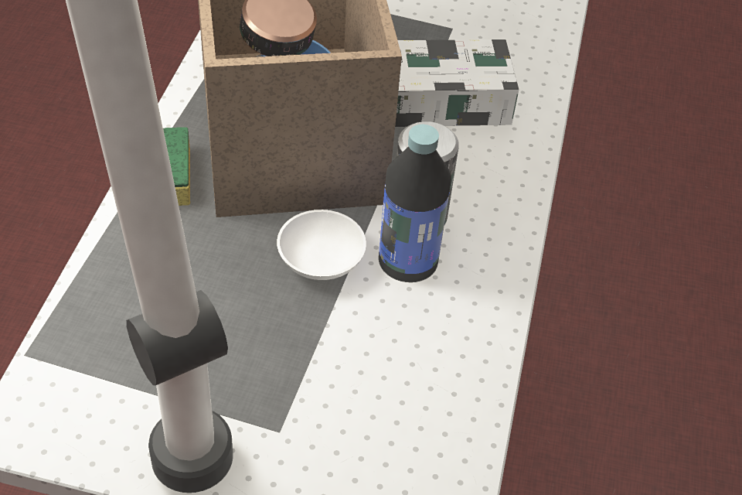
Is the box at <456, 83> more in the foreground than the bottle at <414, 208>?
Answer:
No
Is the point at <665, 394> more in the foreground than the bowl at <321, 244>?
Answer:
No
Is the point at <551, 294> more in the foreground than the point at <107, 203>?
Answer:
No
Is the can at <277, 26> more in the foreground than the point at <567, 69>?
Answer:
Yes
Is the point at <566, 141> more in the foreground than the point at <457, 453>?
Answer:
No
